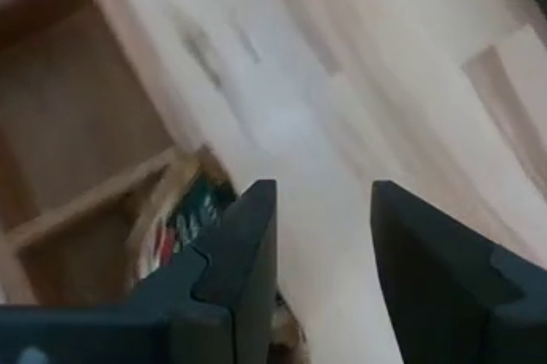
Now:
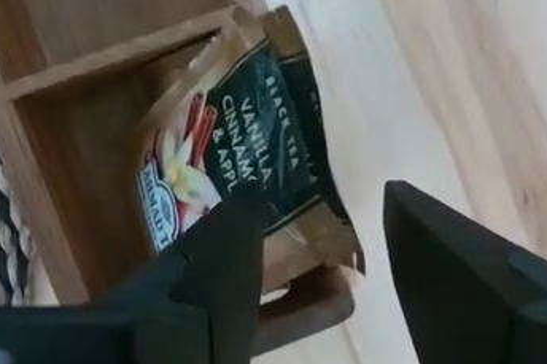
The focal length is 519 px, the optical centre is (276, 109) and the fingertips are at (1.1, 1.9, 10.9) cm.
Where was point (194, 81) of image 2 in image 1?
[156, 211]
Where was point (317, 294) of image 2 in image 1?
out of view
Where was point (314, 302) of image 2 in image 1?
out of view
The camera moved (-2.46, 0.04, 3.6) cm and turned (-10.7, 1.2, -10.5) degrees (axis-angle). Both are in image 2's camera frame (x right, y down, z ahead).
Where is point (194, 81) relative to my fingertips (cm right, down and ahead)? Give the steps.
Match in image 1: (156, 211)
Lens distortion: small
Corrected for the turn = (156, 211) rotated by (10.7, -1.2, 10.5) degrees = (139, 89)
Disparity in x = 139 − 194 = -55 px
Pixels from centre = 139 − 276 = -137 px
Depth = (focal length × move right − pixels from centre × move ahead) ÷ disparity = (519 × (-2.46) − (-137) × 3.6) ÷ (-55) = (-1276.74 − (-493.2)) ÷ (-55) = -783.54 ÷ (-55) = 14.2 cm
Right of the camera = (x − centre x) × depth ÷ focal length = (194 − 276) × 14.2 ÷ 519 = -2.2 cm
Down from the camera = (y − centre y) × depth ÷ focal length = (81 − 109) × 14.2 ÷ 519 = -0.8 cm
Offset = (right, down, depth) − fingertips = (-2.2, -0.8, 14.2) − (1.1, 1.9, 10.9) = (-3.3, -2.7, 3.3) cm
Between the fingers? no
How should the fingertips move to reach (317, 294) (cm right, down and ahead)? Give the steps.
Match in image 1: out of view, so can't triangulate
Depth by eye ≈ 12.8 cm
Right of the camera = (x − centre x) × depth ÷ focal length = (317 − 276) × 12.8 ÷ 519 = 1.0 cm
Down from the camera = (y − centre y) × depth ÷ focal length = (294 − 109) × 12.8 ÷ 519 = 4.6 cm
Offset = (right, down, depth) − fingertips = (1.0, 4.6, 12.8) − (1.1, 1.9, 10.9) = (-0.1, 2.7, 1.9) cm
Between the fingers? no
